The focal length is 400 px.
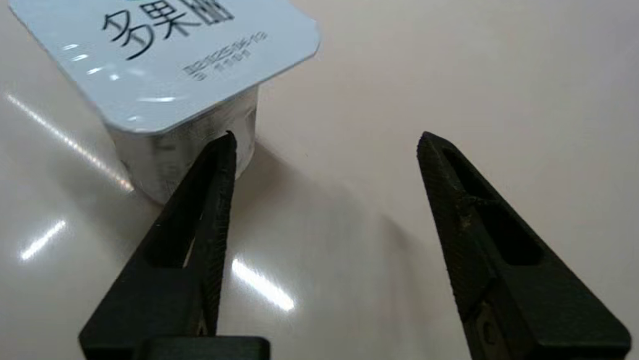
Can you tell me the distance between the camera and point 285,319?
0.446ft

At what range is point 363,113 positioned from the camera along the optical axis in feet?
0.62

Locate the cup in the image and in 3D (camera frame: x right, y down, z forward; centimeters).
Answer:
(170,66), at (-4.0, -3.0, 10.4)

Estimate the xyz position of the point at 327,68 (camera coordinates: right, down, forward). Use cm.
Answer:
(0.3, -5.6, 20.1)

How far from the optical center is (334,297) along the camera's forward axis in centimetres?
14.2

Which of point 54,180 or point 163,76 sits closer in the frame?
point 163,76

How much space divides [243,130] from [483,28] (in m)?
0.18

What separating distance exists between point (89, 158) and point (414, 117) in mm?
144

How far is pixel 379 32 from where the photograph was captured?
0.22 metres

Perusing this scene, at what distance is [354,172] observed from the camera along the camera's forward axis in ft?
0.56

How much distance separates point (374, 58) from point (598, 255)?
0.435 ft

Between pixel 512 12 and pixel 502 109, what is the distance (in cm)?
8.8

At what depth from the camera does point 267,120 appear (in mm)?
178

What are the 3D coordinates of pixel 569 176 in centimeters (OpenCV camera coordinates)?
(11.3, -0.2, 18.9)

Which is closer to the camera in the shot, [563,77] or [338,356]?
[338,356]

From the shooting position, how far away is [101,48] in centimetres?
10.2

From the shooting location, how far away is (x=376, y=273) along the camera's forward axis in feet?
0.49

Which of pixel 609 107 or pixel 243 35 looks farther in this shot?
pixel 609 107
